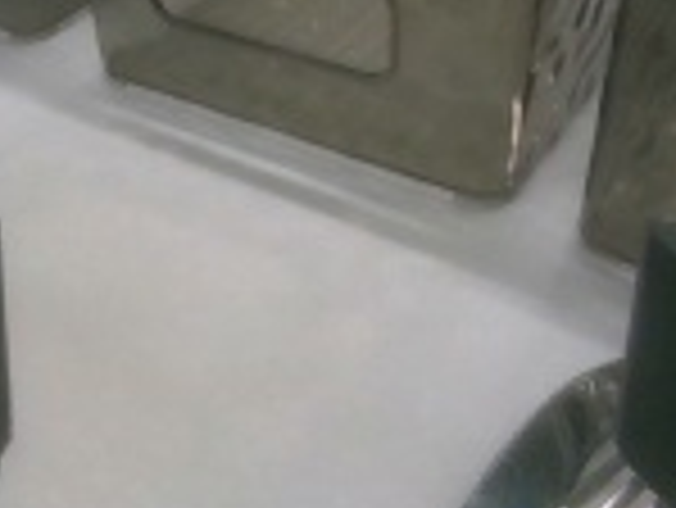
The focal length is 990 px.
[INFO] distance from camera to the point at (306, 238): 27.0 centimeters.
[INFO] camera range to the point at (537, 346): 24.1 centimeters.
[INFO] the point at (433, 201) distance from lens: 28.1 centimeters.
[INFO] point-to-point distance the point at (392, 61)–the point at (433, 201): 4.2 centimeters.
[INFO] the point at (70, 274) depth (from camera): 26.1 centimeters.
